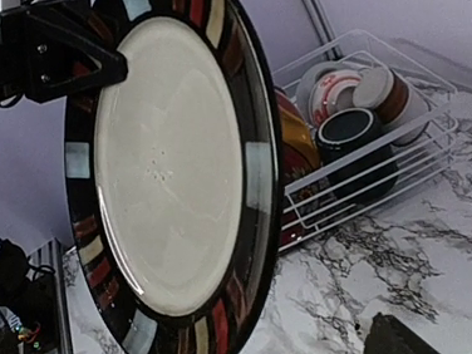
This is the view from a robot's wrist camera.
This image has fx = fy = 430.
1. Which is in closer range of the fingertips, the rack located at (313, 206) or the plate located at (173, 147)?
plate
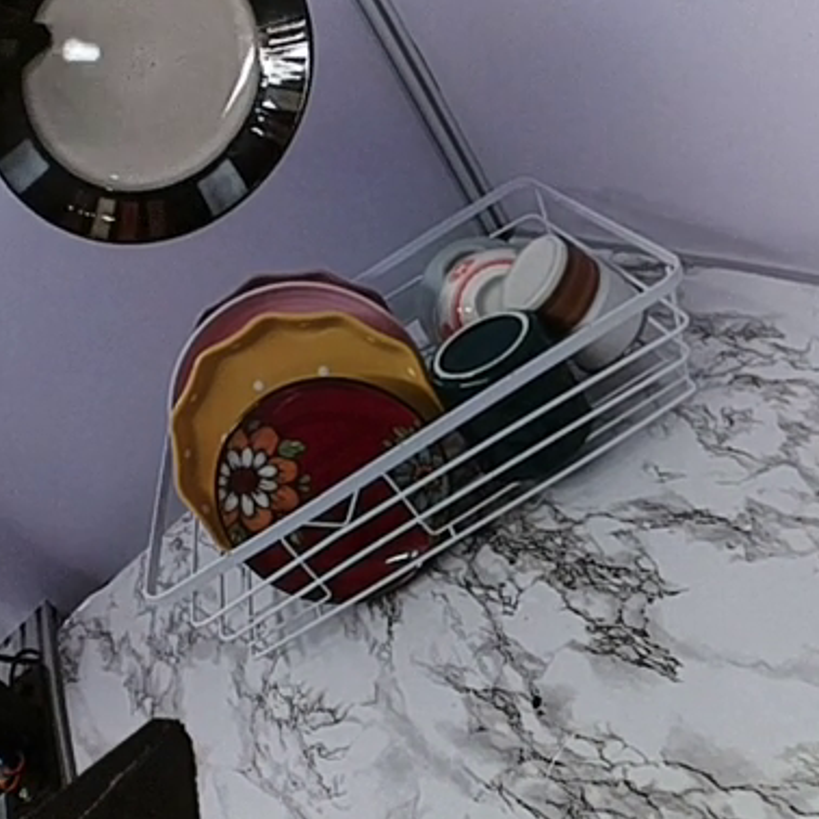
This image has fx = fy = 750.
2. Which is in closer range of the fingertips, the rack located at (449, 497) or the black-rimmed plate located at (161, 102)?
rack
